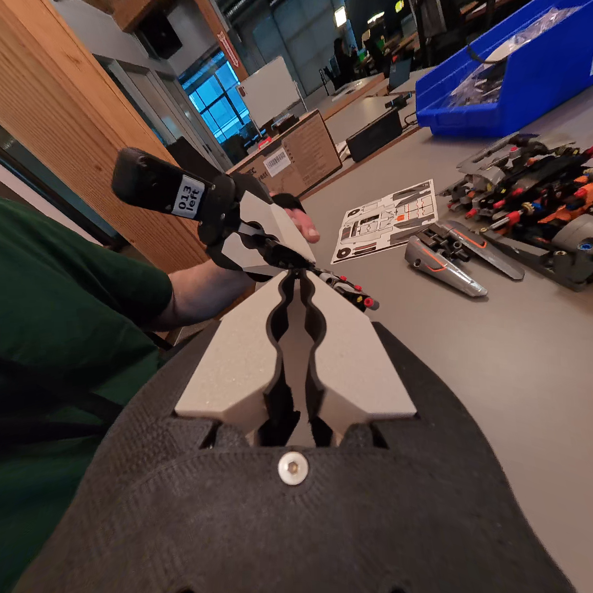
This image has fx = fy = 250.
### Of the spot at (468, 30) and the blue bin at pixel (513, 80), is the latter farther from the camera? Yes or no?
No

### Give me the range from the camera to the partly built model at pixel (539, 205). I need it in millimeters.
222 millimeters, roughly.

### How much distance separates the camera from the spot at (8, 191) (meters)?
The depth is 0.494 meters.

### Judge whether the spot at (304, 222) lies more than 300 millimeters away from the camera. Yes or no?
No

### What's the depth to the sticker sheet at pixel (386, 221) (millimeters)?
I'd estimate 384 millimeters.

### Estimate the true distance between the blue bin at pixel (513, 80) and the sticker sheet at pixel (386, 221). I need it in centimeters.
22.8 centimeters or so.

